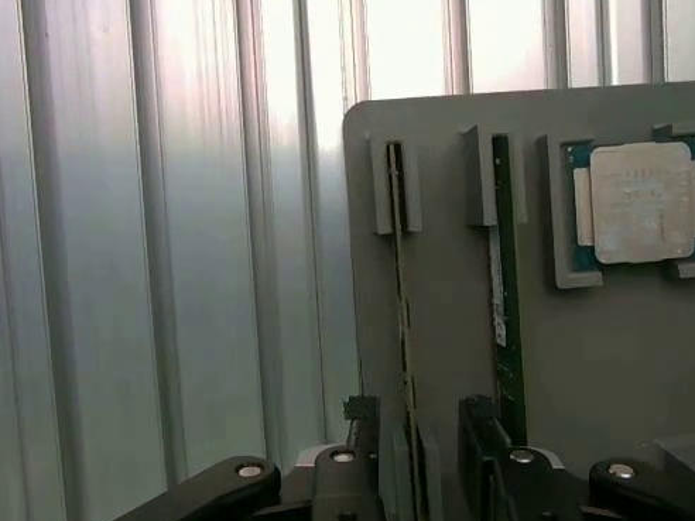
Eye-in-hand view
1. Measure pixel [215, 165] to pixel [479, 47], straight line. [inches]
4.4
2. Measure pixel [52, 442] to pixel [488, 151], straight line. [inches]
7.8
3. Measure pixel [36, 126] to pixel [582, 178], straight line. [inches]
8.1
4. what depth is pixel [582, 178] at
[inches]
7.7
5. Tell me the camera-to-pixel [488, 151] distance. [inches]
7.4
